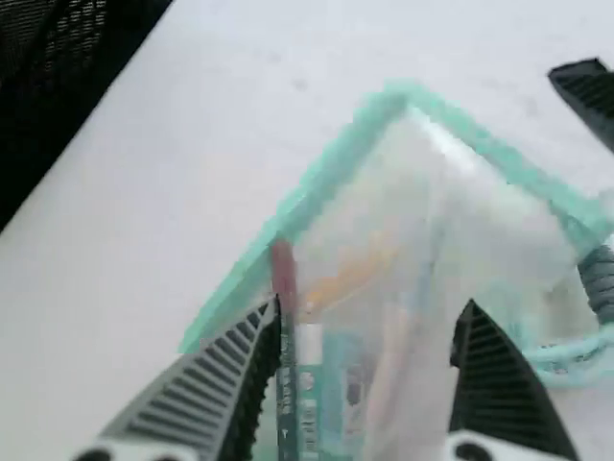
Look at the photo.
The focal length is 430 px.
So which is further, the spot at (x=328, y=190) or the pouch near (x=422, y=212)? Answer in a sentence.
The spot at (x=328, y=190) is more distant.
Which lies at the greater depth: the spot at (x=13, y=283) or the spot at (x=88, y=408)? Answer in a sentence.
The spot at (x=13, y=283) is the farther one.
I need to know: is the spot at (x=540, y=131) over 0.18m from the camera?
Yes
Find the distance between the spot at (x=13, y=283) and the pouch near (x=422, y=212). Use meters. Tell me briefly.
roughly 0.320m
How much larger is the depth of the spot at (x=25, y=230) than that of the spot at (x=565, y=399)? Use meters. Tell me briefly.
Around 0.141m deeper.
